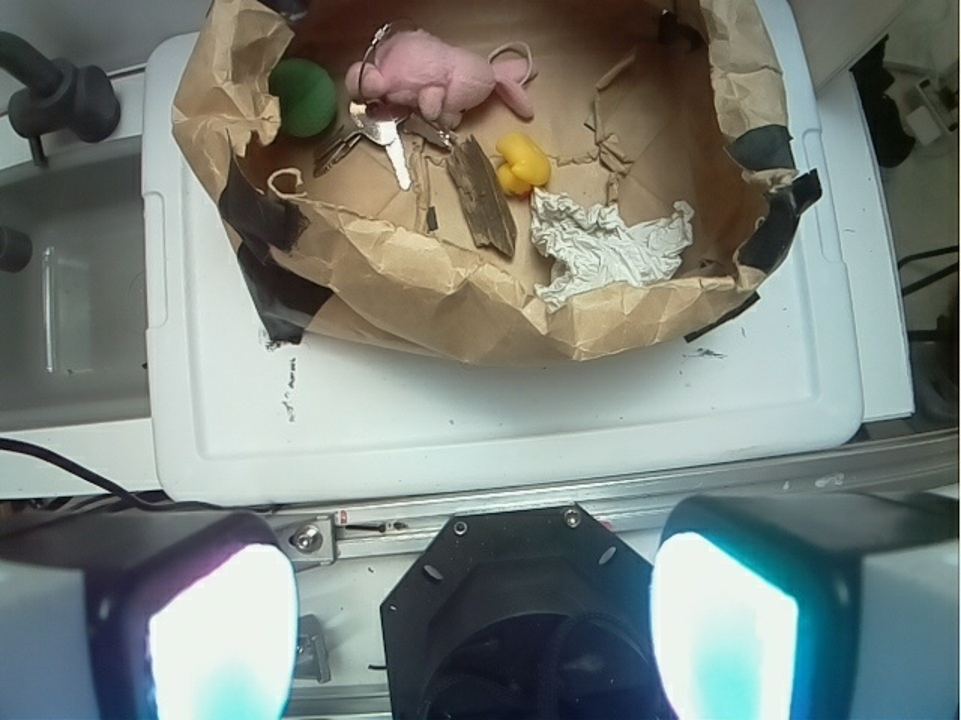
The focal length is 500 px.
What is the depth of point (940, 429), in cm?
27.5
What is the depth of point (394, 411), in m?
0.284
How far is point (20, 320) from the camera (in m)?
0.297
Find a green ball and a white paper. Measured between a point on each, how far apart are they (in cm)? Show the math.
Green ball: pixel (305, 93), depth ≈ 26.7 cm
White paper: pixel (607, 249), depth ≈ 25.3 cm
Offset in the image plane ≈ 18.5 cm
Depth offset = 26.7 - 25.3 = 1.4 cm
Distance = √(offset in the image plane² + depth offset²) = √(18.5² + 1.4²) = 18.6 cm
